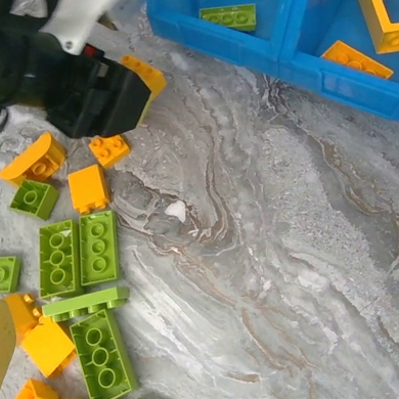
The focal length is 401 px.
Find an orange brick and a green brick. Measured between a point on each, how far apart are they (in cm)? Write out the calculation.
Orange brick: at (356, 58), depth ≈ 39.1 cm
Green brick: at (230, 17), depth ≈ 45.3 cm
Gap across the image ≈ 13.6 cm
Depth gap = 45.3 - 39.1 = 6.2 cm
Straight-line distance = sqrt(gap across the image^2 + depth gap^2) = sqrt(13.6^2 + 6.2^2) = 14.9 cm
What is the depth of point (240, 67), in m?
0.41
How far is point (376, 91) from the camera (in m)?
0.34
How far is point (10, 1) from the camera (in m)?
0.23
